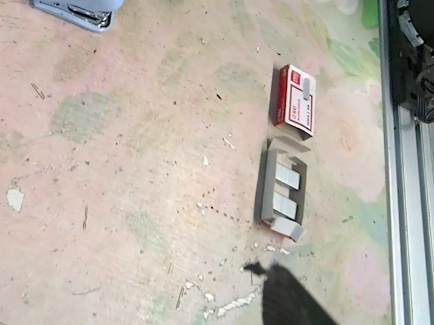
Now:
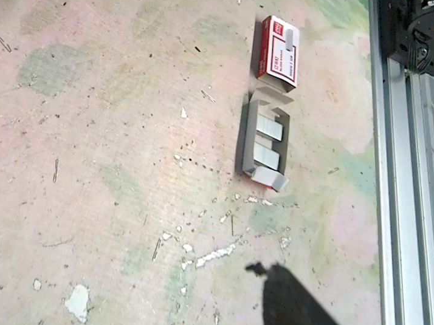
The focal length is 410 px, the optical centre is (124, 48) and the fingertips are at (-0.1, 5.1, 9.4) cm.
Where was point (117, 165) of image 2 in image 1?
[143, 213]
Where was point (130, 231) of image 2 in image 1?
[155, 280]
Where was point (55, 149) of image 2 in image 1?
[85, 197]
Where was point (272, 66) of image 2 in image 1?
[290, 115]
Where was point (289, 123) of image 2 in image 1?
[305, 171]
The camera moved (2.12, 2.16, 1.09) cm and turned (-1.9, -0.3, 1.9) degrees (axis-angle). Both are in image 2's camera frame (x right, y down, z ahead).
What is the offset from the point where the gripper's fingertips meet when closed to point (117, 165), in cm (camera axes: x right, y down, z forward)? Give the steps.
In image 1: (143, 213)
Lens distortion: small
With the camera's turn undone = (143, 213) rotated by (1.9, 0.3, -1.9) degrees = (150, 197)
Disparity in x = 150 - 117 = 33 px
Pixels from centre = 150 - 124 = 26 px
Depth = (focal length * move right - pixels from centre * move ahead) / disparity = (410 * 2.12 - 26 * 1.09) / 33 = (869.2 - 28.34) / 33 = 840.86 / 33 = 25.5 cm
Right of the camera ~ -0.4 cm
Down from the camera ~ 6.8 cm
Offset = (right, down, depth) - fingertips = (-0.4, 6.8, 25.5) - (-0.1, 5.1, 9.4) = (-0.3, 1.7, 16.1) cm
Between the fingers? no
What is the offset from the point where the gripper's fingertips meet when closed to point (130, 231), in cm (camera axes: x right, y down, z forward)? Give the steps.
In image 1: (155, 280)
Lens distortion: small
With the camera's turn undone = (155, 280) rotated by (1.9, 0.3, -1.9) degrees = (164, 261)
Disparity in x = 164 - 130 = 34 px
Pixels from centre = 164 - 124 = 40 px
Depth = (focal length * move right - pixels from centre * move ahead) / disparity = (410 * 2.12 - 40 * 1.09) / 34 = (869.2 - 43.6) / 34 = 825.6 / 34 = 24.3 cm
Right of the camera ~ 0.4 cm
Down from the camera ~ 10.1 cm
Offset = (right, down, depth) - fingertips = (0.4, 10.1, 24.3) - (-0.1, 5.1, 9.4) = (0.5, 5.0, 14.9) cm
Between the fingers? no
